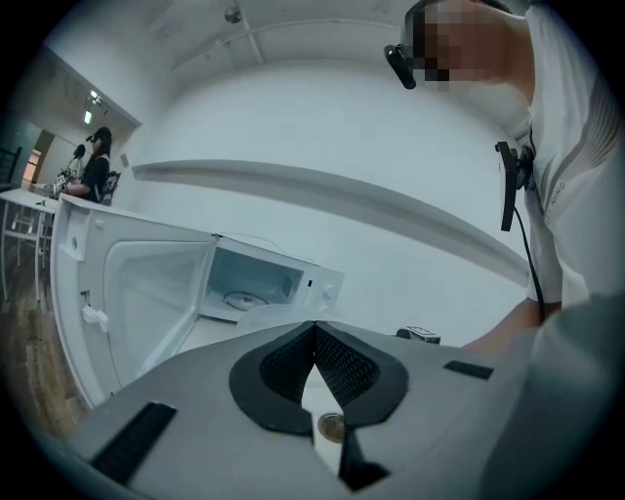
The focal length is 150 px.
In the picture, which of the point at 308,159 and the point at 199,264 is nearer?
the point at 199,264

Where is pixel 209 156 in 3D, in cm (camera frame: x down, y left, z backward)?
(-67.2, 74.8, -82.6)

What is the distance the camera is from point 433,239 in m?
0.766

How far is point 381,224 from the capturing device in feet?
2.658

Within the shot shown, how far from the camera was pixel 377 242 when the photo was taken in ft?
2.632

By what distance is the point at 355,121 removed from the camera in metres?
0.730

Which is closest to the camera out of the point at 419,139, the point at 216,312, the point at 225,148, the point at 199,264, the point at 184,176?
the point at 199,264

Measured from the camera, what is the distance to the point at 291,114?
0.788 meters

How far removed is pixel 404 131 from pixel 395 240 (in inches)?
27.97

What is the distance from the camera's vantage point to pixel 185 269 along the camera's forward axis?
0.230m

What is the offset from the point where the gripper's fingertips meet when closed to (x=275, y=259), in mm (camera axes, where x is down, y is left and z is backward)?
(-25, 122, -328)

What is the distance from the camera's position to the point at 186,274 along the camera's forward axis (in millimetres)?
244

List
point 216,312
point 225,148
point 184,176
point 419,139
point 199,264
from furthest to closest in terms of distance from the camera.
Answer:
point 184,176
point 225,148
point 419,139
point 216,312
point 199,264

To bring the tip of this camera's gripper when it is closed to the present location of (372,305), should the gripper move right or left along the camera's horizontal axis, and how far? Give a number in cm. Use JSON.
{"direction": "right", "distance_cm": 32.2}

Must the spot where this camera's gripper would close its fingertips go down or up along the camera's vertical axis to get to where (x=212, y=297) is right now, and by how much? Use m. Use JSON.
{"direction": "down", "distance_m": 0.106}

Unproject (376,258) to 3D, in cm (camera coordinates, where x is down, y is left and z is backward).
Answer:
(4.8, -35.5, -79.3)

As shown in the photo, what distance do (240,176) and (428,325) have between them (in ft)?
5.281

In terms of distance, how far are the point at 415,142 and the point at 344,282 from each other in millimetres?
968

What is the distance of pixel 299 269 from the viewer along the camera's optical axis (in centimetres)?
47.7

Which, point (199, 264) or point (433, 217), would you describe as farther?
point (433, 217)

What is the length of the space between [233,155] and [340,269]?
98.2 centimetres

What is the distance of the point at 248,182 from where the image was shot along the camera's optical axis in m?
0.937

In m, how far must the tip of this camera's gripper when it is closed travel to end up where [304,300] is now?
0.398

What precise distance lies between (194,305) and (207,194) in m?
1.023

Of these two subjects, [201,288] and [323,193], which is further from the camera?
[323,193]

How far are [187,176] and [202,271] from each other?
136.2cm

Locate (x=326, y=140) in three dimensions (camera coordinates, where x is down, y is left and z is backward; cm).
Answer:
(-63.4, -7.5, -73.3)
